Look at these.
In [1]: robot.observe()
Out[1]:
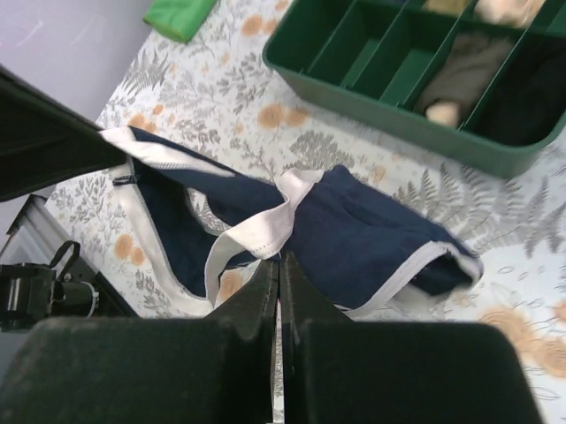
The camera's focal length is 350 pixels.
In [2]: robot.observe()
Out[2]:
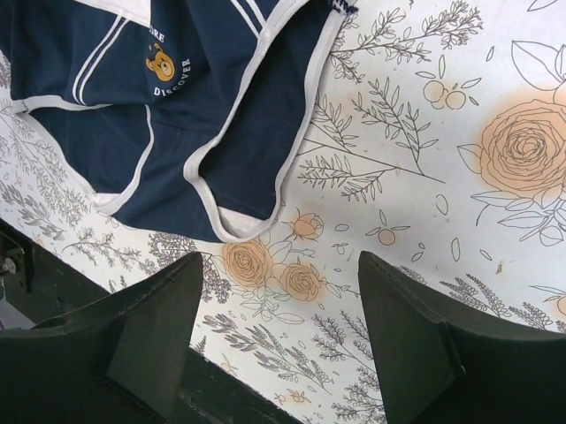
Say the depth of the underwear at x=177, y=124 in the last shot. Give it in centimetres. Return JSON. {"result_cm": 22.2}
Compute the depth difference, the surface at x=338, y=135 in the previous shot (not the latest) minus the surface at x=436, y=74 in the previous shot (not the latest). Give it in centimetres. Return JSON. {"result_cm": 9.3}
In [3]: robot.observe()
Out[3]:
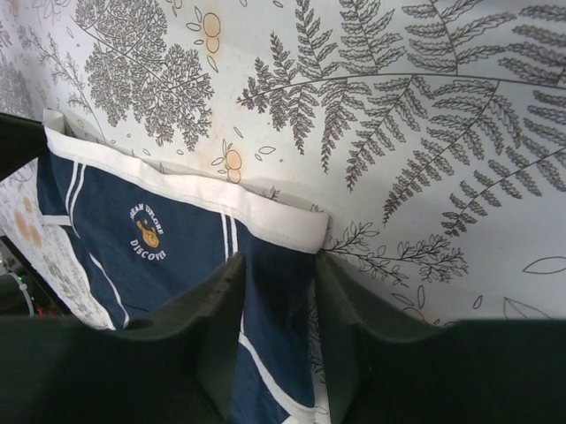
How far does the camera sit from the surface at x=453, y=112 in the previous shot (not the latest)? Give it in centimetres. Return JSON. {"result_cm": 15.8}
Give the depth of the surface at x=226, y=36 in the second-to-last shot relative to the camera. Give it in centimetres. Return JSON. {"result_cm": 17.1}
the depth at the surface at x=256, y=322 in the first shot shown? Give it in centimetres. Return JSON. {"result_cm": 7.6}
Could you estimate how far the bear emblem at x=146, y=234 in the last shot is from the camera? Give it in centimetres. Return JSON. {"result_cm": 22.1}
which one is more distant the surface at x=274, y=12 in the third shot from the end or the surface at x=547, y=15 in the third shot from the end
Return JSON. {"result": "surface at x=274, y=12 in the third shot from the end"}
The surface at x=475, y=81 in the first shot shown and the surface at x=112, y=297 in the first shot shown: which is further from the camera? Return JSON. {"result": "surface at x=112, y=297 in the first shot shown"}
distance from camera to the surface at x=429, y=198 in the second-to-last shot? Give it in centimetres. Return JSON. {"result_cm": 17.4}
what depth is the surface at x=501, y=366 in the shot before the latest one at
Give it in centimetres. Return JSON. {"result_cm": 5.3}
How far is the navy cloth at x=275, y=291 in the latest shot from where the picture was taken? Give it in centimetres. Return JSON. {"result_cm": 15.6}
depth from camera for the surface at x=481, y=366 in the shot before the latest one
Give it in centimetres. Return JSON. {"result_cm": 5.7}
